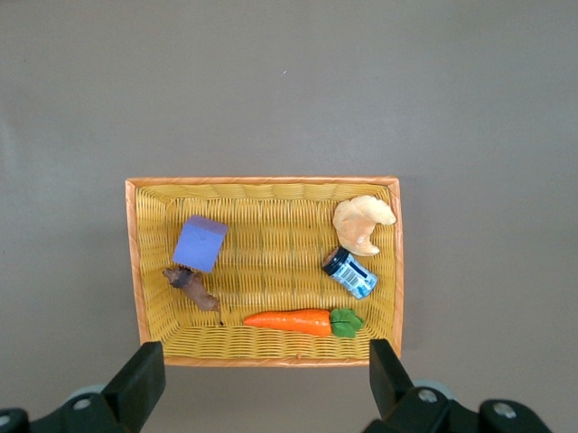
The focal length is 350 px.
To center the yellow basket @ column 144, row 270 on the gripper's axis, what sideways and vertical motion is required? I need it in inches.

It's 8.0 inches left and 2.3 inches down in the gripper's frame.

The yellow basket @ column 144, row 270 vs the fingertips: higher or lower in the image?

In the image, the yellow basket @ column 144, row 270 appears higher than the fingertips.

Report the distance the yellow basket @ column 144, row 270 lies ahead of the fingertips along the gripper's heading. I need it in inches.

13.8 inches or so.

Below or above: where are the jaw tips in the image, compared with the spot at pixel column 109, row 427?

In the image, the jaw tips are above the spot at pixel column 109, row 427.

